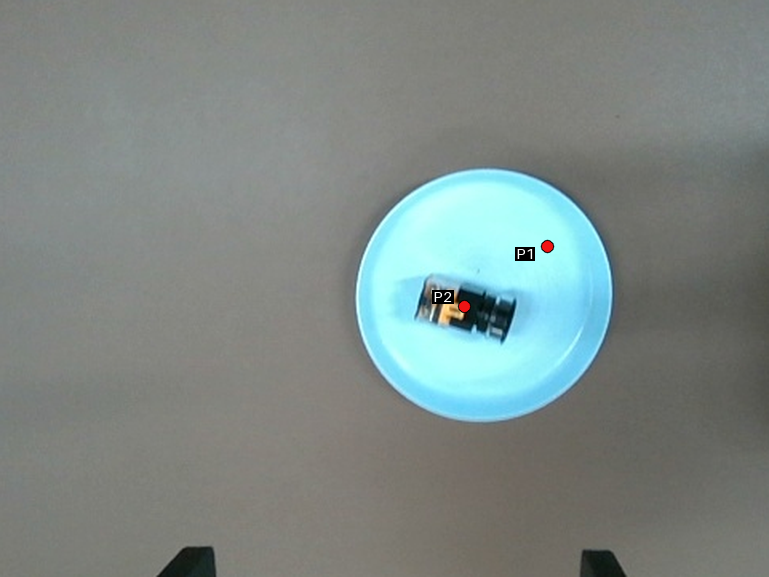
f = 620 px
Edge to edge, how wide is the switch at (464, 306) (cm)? Approximately 2.8 cm.
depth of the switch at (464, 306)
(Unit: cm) Approximately 42.8 cm.
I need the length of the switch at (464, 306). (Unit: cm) Approximately 6.5 cm.
